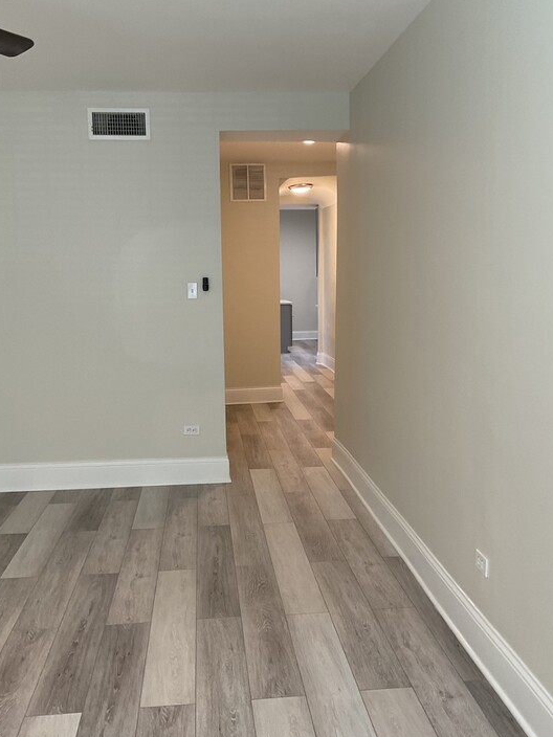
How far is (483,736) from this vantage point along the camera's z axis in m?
1.95

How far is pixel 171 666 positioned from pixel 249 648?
0.29m

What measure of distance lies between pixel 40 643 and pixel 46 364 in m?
2.13

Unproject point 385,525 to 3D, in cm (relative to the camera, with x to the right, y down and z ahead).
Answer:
(58, 83, 353)

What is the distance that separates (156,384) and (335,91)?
2149 millimetres

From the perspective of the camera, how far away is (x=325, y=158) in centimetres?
645

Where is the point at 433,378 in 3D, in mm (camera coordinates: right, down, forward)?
(658, 43, 2815)

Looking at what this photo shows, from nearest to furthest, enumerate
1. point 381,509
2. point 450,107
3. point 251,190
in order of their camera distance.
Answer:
point 450,107 < point 381,509 < point 251,190

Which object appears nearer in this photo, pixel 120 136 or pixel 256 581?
pixel 256 581

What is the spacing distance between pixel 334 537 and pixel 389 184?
1.83m

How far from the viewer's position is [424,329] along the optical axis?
290 cm

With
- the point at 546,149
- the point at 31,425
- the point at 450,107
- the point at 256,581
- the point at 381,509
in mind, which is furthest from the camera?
the point at 31,425

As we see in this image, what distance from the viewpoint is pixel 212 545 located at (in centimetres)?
339

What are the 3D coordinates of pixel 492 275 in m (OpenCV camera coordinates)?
(0.71, -0.30, 2.20)

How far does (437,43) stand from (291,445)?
11.0ft

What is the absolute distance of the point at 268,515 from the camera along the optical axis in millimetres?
3818

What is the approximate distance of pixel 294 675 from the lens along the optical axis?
2.27 meters

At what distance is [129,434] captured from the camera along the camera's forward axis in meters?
4.38

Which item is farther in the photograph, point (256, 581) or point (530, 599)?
point (256, 581)

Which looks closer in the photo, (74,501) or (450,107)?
(450,107)

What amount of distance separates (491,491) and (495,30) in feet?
4.88

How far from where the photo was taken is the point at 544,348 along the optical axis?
187 cm

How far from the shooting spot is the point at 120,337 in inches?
169
